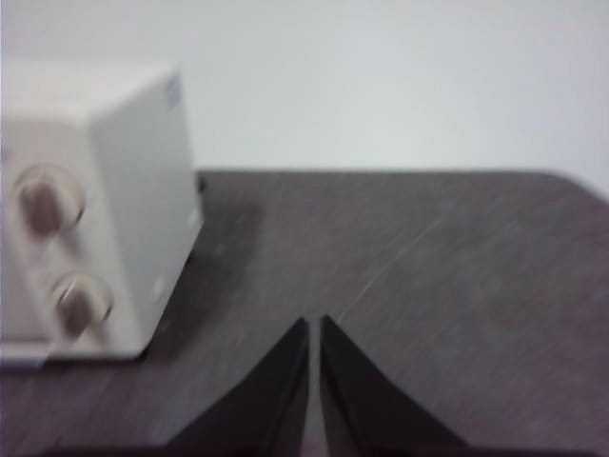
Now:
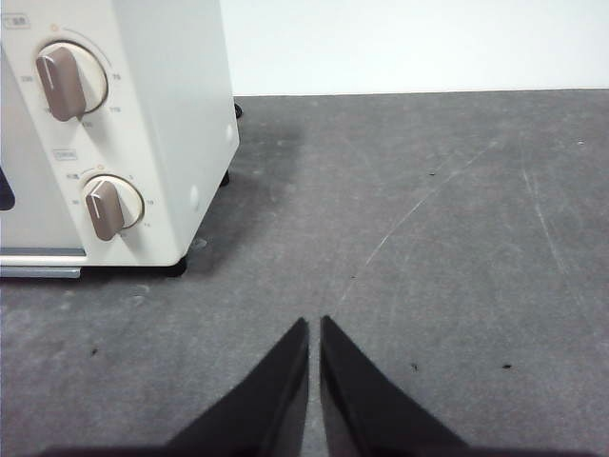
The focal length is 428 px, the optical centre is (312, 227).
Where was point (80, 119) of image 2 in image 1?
[55, 230]
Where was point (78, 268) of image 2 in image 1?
[42, 361]
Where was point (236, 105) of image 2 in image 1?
[200, 178]
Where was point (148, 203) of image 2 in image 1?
[114, 301]
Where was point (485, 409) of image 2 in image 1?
out of view
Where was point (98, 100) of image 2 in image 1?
[72, 219]
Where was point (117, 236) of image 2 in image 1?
[82, 331]
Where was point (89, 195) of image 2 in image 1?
[60, 299]
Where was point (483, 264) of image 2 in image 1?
[425, 346]
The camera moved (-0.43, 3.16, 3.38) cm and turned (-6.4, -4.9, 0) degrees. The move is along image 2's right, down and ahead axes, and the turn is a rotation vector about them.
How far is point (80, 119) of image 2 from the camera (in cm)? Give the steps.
In image 1: (55, 230)
Lens distortion: small
Corrected for the turn = (55, 230) rotated by (6.4, 4.9, 0) degrees = (101, 183)
Parallax in y = 183 − 119 = 64 px
Pixels from centre = 183 − 227 = -44 px
Depth = (focal length × move down − pixels from centre × move ahead) / parallax = (428 × 3.16 − (-44) × 3.38) / 64 = (1352.48 − (-148.72)) / 64 = 1501.2 / 64 = 23.5 cm
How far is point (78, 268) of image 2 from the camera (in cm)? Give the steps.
In image 1: (42, 361)
Lens distortion: small
Corrected for the turn = (42, 361) rotated by (6.4, 4.9, 0) degrees = (97, 305)
Parallax in y = 305 − 268 = 37 px
Pixels from centre = 305 − 227 = 78 px
Depth = (focal length × move down − pixels from centre × move ahead) / parallax = (428 × 3.16 − 78 × 3.38) / 37 = (1352.48 − 263.64) / 37 = 1088.84 / 37 = 29.4 cm
